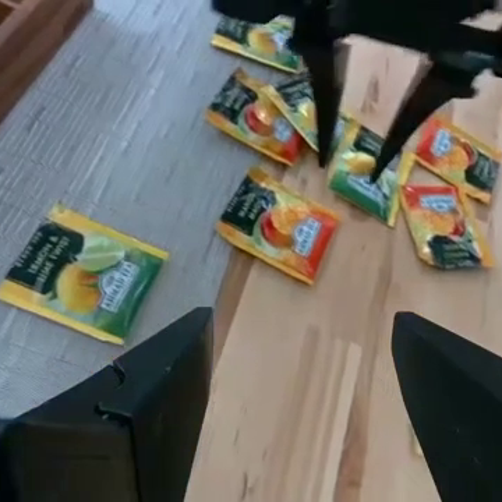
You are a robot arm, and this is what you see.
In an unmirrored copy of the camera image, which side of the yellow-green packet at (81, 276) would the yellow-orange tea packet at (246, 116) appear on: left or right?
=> right
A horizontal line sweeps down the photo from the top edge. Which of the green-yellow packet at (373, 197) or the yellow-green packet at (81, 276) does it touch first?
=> the green-yellow packet
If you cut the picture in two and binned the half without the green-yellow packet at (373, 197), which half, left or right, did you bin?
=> left
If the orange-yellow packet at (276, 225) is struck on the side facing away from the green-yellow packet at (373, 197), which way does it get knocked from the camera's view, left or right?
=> right
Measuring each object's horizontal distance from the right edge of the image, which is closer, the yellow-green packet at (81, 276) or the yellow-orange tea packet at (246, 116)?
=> the yellow-orange tea packet
